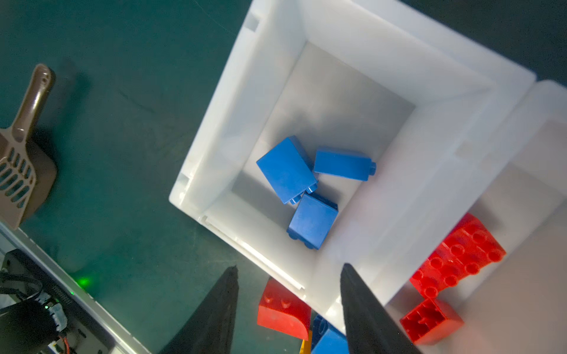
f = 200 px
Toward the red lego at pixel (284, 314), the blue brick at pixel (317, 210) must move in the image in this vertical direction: down.
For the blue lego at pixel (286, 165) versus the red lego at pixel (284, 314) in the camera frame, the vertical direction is up.
